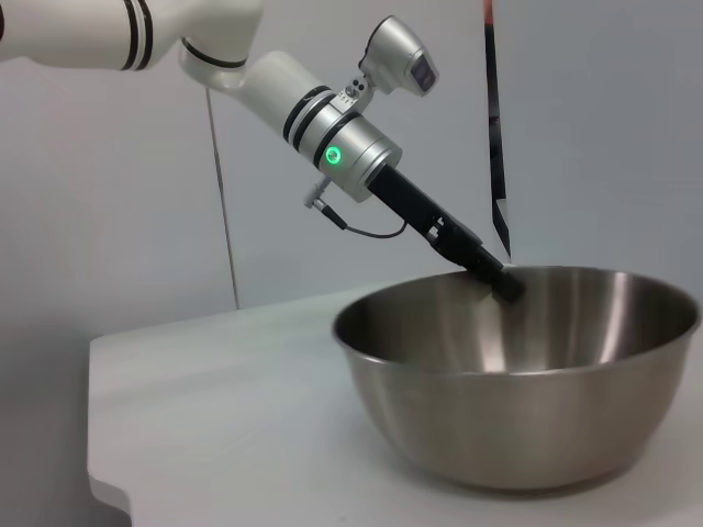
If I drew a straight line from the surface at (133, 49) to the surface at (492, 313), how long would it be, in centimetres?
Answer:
Just about 34.0 cm.
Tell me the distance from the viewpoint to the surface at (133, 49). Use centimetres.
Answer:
It's 48.0 cm away.
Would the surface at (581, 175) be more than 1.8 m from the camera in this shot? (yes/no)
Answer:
no
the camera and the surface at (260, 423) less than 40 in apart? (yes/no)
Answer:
yes
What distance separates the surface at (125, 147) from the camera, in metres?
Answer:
That's 0.829 m.
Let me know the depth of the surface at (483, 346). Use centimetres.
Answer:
It's 54.4 cm away.
